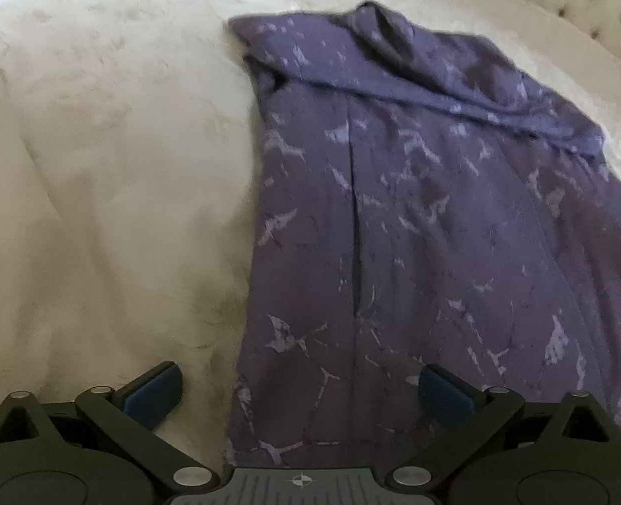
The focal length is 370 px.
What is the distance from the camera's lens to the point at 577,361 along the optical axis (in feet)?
0.600

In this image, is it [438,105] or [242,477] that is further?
[438,105]

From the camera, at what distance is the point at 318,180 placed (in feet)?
0.737

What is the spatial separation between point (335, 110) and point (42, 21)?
0.410 meters

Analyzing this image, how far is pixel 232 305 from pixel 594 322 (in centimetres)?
24.0

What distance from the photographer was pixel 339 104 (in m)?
0.288

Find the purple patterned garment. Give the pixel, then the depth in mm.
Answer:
(430, 228), 215 mm

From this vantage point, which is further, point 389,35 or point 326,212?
point 389,35

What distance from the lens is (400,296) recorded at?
0.186m

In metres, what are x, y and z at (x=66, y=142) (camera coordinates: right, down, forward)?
(-0.173, -0.083, 0.222)

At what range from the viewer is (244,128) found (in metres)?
0.253

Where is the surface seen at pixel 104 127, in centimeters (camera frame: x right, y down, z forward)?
(-14.8, -9.5, 23.7)

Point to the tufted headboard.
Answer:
[605, 4]

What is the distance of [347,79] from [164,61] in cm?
17.1

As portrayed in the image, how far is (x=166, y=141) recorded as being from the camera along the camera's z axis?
0.233 m

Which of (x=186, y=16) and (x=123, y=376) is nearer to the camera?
(x=123, y=376)

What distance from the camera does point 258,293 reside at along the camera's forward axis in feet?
0.560

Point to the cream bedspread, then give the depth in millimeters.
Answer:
(71, 188), 198 millimeters

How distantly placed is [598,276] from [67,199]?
15.15 inches

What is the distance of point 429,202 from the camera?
231mm
